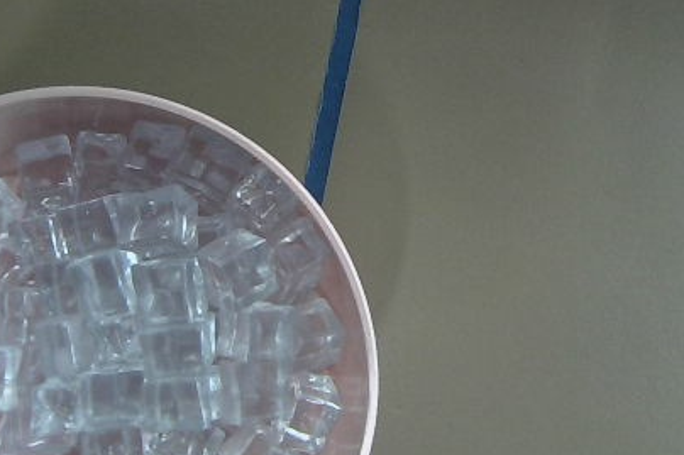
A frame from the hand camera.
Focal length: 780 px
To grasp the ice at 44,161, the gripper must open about 2.1 cm.
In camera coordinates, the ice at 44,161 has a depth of 30.9 cm.
